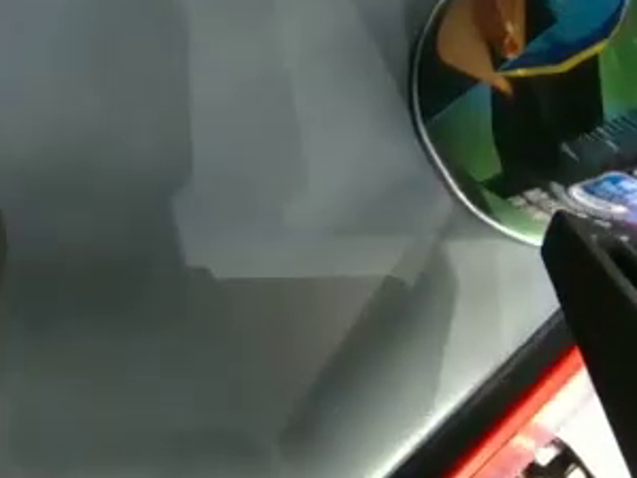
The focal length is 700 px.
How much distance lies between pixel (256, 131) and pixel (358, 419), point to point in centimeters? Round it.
7 cm

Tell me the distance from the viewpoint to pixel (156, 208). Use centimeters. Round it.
15 cm

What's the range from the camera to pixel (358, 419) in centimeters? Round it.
15 cm

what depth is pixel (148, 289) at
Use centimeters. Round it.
14 cm

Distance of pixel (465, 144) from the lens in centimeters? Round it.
15 cm

